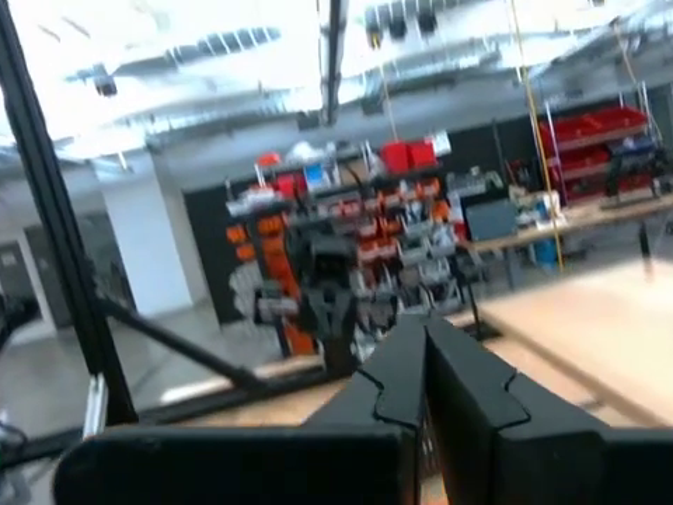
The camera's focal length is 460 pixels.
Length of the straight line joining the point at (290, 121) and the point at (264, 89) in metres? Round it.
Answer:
Roughly 0.3 metres in a straight line.
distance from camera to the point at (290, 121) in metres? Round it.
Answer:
Roughly 3.8 metres from the viewpoint.
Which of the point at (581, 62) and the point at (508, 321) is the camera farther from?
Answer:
The farther one is the point at (581, 62).
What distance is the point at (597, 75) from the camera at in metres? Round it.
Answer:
3.6 metres, roughly.
